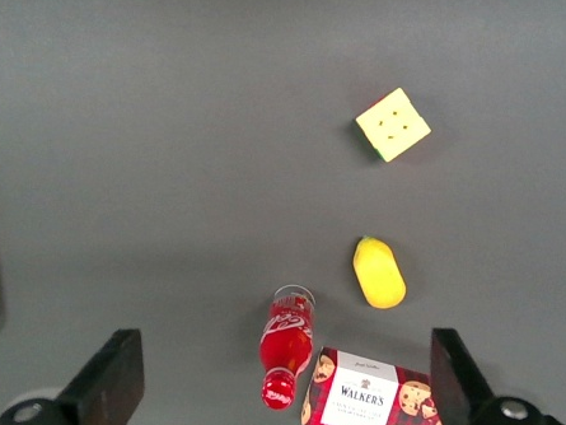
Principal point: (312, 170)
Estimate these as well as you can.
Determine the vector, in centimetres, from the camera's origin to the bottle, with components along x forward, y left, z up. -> (46.1, 2.5, -17.0)
